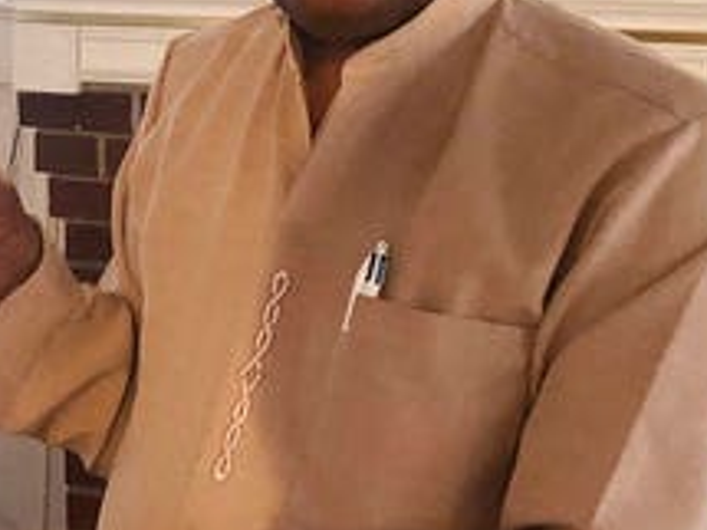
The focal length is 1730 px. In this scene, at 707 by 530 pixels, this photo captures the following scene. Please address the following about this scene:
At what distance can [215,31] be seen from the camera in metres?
1.27

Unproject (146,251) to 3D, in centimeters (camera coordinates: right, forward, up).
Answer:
(-14, 118, 1)

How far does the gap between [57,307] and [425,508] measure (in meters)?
0.32

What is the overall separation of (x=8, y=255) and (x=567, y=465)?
45cm

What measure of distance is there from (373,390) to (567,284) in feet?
0.42

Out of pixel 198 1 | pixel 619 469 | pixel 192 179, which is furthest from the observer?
pixel 198 1

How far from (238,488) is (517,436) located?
0.58 feet

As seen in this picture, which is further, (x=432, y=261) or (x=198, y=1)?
(x=198, y=1)

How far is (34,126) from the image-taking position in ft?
7.75

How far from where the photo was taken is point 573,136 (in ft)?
3.33

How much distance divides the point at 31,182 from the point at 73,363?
4.13ft

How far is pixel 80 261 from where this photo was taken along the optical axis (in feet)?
7.81

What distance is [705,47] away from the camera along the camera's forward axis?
6.84 ft

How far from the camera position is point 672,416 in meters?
0.95

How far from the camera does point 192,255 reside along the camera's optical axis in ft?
3.74

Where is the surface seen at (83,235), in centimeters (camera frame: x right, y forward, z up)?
(-37, 238, 4)

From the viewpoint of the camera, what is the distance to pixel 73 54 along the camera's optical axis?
2258 mm

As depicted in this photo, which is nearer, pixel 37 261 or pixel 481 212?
pixel 481 212

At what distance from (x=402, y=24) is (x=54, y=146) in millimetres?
1347

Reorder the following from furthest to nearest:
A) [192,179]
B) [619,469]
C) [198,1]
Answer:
1. [198,1]
2. [192,179]
3. [619,469]

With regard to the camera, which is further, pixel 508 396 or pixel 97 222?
pixel 97 222

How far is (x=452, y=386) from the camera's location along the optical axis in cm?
101

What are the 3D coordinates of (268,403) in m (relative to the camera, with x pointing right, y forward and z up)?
(-0.05, 1.07, -0.09)
